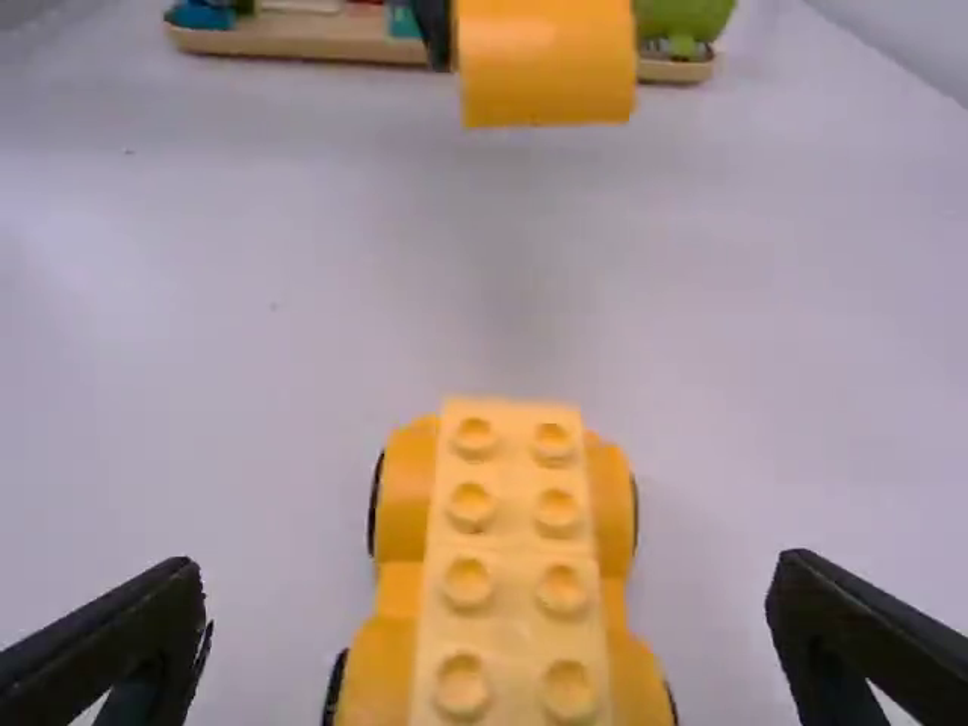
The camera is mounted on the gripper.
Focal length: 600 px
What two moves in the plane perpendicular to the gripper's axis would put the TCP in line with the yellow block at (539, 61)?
9 mm to the right, 76 mm up.
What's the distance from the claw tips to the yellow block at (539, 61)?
About 92 mm.
